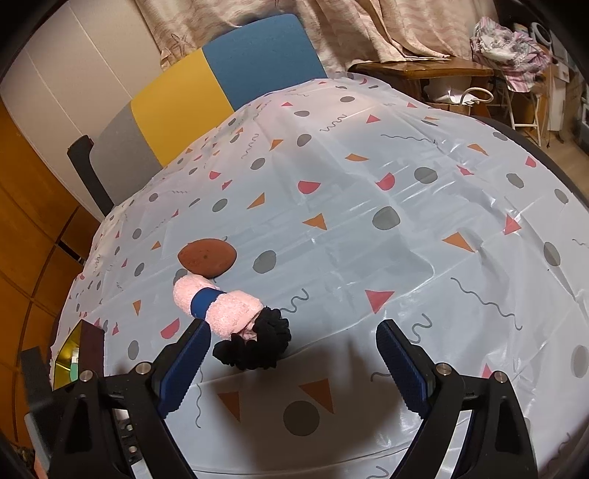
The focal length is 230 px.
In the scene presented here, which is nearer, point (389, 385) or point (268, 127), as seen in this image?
point (389, 385)

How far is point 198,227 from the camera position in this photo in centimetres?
35.0

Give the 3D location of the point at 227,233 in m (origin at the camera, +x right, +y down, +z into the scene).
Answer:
(-0.093, -0.033, 0.311)

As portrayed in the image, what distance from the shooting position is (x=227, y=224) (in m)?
0.324

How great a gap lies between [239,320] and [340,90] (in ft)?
1.704

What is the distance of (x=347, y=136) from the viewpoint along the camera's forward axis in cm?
31.6

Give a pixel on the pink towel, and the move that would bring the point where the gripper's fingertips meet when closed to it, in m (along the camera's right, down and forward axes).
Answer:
(221, 306), offset (-0.066, 0.008, 0.067)

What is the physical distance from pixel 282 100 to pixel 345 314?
0.486 m

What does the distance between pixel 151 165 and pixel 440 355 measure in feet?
3.521

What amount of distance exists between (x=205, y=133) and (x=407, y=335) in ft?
2.895

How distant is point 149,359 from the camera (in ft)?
0.767

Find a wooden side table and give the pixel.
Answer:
[423,70]

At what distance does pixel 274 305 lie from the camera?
22.1cm

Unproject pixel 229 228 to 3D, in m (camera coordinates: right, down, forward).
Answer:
(-0.091, -0.041, 0.316)

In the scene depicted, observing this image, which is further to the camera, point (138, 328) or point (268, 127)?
point (268, 127)

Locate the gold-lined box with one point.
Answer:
(67,357)

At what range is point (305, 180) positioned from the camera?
303mm

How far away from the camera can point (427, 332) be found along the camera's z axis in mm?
151

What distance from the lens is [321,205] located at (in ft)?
0.880

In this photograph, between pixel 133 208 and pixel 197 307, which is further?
pixel 133 208

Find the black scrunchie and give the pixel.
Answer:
(258, 346)
